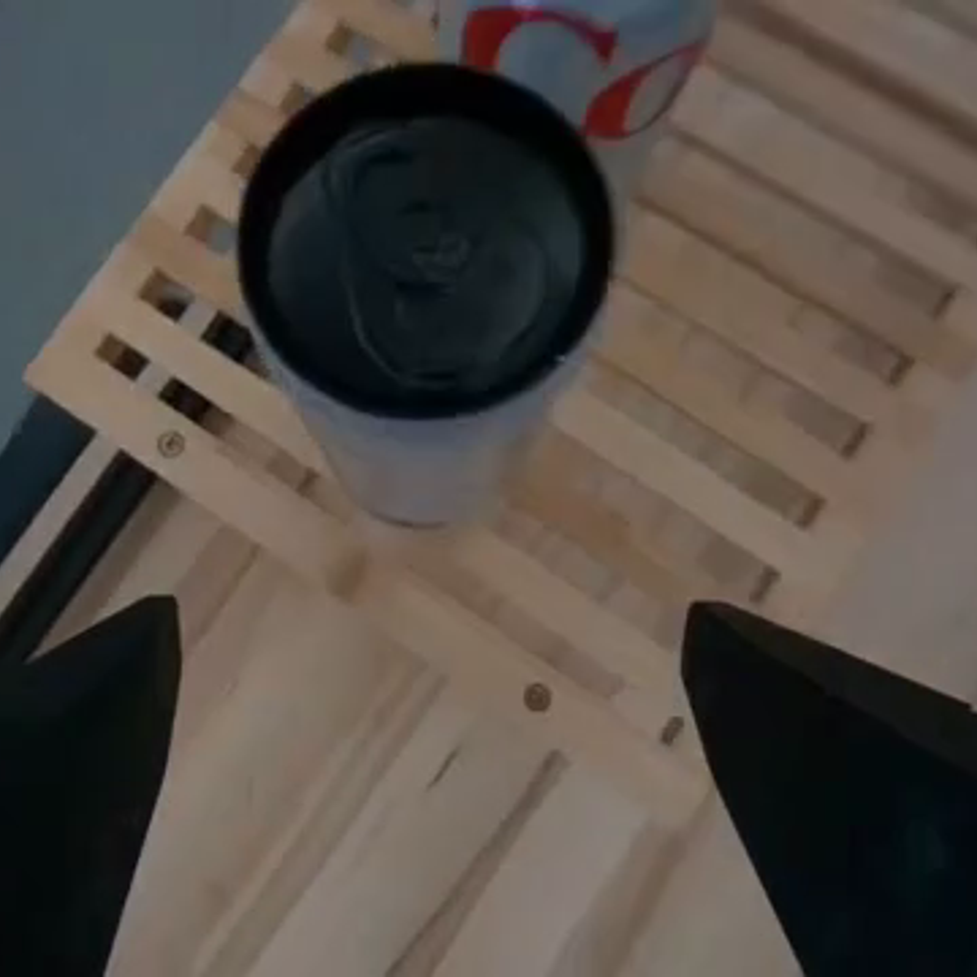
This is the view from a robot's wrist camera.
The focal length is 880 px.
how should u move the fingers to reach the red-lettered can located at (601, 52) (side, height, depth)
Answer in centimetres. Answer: right by 3.6 centimeters, up by 8.0 centimeters, forward by 10.6 centimeters
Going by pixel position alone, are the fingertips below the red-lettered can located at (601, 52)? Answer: yes
